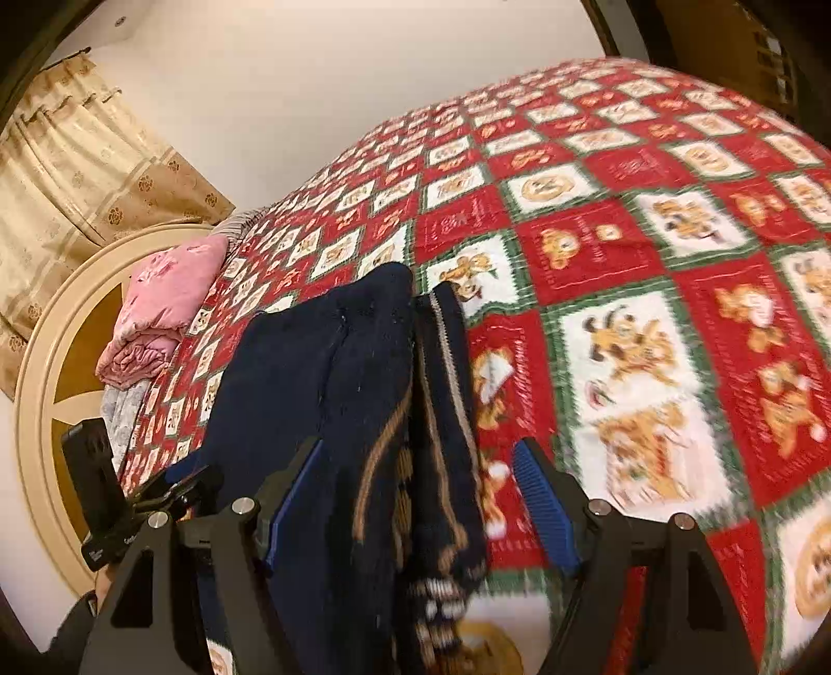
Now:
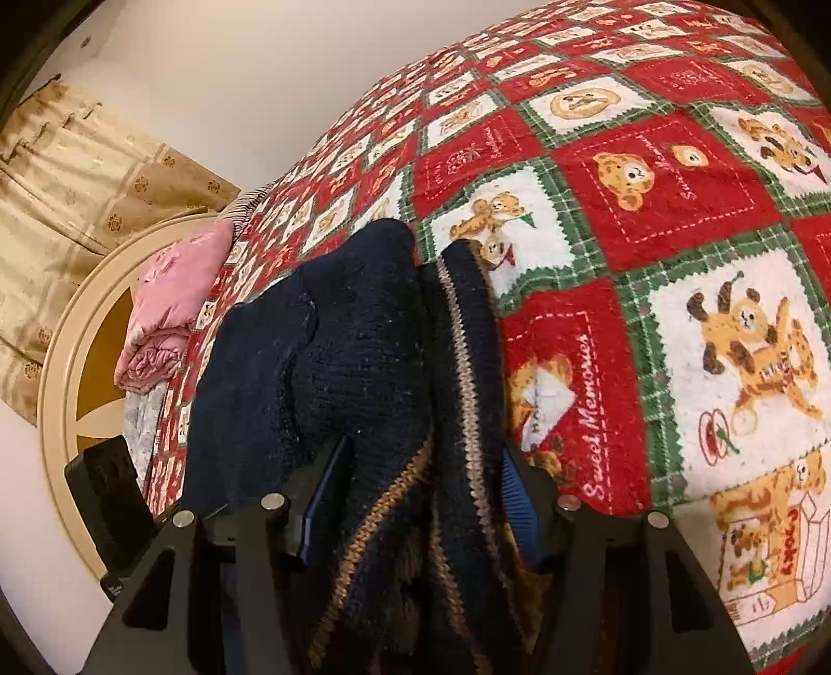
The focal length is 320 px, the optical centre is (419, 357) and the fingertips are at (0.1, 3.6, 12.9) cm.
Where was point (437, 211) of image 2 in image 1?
[432, 260]
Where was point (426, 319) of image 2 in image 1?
[419, 330]
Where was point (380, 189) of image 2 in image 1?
[385, 235]
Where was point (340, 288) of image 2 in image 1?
[372, 306]
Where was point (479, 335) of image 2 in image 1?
[456, 337]
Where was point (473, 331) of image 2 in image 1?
[453, 335]
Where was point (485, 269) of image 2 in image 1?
[461, 301]
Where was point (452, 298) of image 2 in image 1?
[439, 317]
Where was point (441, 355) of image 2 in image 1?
[434, 349]
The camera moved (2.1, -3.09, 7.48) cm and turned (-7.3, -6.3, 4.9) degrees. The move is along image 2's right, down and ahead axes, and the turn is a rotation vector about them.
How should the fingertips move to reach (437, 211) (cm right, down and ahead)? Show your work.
Match in image 1: (432, 260)
Lens distortion: small
Without the rotation = (432, 260) rotated by (7.3, 6.3, -4.9) degrees = (458, 210)
Shift in x = 458 − 437 = 21 px
Pixels from centre = 458 − 419 = 39 px
Depth = (focal length × move right − pixels from centre × move ahead) ÷ shift = (320 × 2.1 − 39 × 7.48) ÷ 21 = (672 − 291.72) ÷ 21 = 380.28 ÷ 21 = 18.1 cm
Right of the camera ≈ 1.1 cm
Down from the camera ≈ -9.0 cm
From the fingertips = (right, down, depth) − fingertips = (1.1, -9.0, 18.1) − (0.1, 3.6, 12.9) = (1.0, -12.6, 5.2) cm
Would the fingertips close on that exact spot? no
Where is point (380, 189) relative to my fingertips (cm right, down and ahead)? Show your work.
Match in image 1: (385, 235)
Lens distortion: large, but it has little effect on this depth
Without the rotation = (385, 235) rotated by (7.3, 6.3, -4.9) degrees = (407, 189)
Shift in x = 407 − 380 = 27 px
Pixels from centre = 407 − 419 = -12 px
Depth = (focal length × move right − pixels from centre × move ahead) ÷ shift = (320 × 2.1 − (-12) × 7.48) ÷ 27 = (672 − (-89.76)) ÷ 27 = 761.76 ÷ 27 = 28.2 cm
Right of the camera ≈ -3.9 cm
Down from the camera ≈ -16.6 cm
From the fingertips = (right, down, depth) − fingertips = (-3.9, -16.6, 28.2) − (0.1, 3.6, 12.9) = (-4.0, -20.2, 15.3) cm
Would the fingertips close on that exact spot? no
